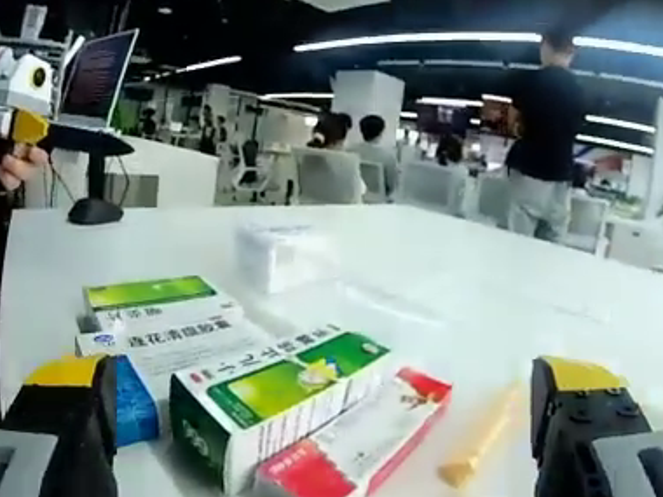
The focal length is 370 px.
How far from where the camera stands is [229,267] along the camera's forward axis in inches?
18.22

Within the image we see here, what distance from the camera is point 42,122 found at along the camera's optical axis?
8.55 inches

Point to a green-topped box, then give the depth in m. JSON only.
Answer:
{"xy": [152, 295], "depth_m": 0.285}

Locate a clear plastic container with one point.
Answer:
(285, 253)

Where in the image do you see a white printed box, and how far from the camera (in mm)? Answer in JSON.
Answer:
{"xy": [171, 335], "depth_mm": 236}

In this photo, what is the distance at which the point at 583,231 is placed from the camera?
90.72 inches

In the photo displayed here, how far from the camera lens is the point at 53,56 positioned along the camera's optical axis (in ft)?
9.638

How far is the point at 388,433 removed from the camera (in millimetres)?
187

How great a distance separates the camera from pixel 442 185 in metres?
2.718

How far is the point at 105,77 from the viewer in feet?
2.286

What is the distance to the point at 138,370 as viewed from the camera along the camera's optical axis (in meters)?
0.191

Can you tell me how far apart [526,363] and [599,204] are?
2.644m

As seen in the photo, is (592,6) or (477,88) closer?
(592,6)

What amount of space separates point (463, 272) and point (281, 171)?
3.536 meters

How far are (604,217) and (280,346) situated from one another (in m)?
2.894

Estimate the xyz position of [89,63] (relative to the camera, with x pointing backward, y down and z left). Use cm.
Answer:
(-74.4, -47.5, 65.4)

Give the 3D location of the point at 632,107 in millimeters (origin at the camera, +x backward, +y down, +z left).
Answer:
(-3861, -1900, -4553)

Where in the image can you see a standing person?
(546, 131)

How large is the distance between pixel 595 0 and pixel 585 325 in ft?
12.401

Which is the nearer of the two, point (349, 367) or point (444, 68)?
point (349, 367)

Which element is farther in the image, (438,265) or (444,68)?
(444,68)

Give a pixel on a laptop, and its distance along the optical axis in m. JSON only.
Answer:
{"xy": [96, 74], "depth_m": 0.719}
